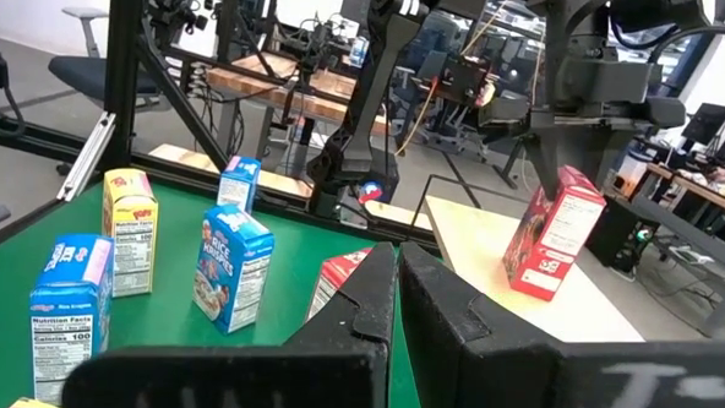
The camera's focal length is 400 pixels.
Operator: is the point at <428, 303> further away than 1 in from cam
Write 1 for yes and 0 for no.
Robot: 1
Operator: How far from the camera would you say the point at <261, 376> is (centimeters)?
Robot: It's about 3.4 cm away.
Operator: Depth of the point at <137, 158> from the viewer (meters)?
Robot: Estimated at 0.709 m.
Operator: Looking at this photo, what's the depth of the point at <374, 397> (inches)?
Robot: Close to 1.4 in.
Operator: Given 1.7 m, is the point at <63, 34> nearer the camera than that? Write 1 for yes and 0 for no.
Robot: 0
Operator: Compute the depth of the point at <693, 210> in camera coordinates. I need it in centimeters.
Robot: 314.7 cm, roughly.
